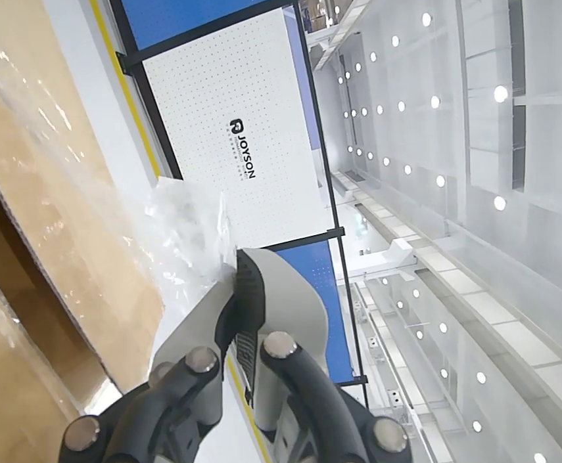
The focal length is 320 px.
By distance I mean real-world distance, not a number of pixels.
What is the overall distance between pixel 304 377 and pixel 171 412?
32 millimetres

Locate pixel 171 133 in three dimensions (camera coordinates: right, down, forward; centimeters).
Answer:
(-77.5, -66.5, 220.3)

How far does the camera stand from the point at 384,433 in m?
0.067

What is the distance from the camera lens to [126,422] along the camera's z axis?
0.200 feet

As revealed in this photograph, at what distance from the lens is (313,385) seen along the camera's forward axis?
2.84 inches

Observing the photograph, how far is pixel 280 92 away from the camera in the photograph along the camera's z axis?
2.111 m

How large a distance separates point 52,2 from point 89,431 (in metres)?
1.929

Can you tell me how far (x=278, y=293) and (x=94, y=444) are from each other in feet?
0.191

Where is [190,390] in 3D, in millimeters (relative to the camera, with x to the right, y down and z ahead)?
(-22, 39, 73)

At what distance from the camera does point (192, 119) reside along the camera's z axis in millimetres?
2169

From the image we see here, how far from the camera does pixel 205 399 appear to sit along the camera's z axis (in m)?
0.076

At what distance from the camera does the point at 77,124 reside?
0.172 meters

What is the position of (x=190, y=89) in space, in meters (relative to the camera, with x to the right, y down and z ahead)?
(-0.603, -0.919, 2.096)

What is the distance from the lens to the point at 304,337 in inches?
3.40

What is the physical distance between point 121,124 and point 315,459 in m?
2.001

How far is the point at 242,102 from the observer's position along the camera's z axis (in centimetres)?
212.9

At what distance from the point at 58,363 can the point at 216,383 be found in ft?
0.344
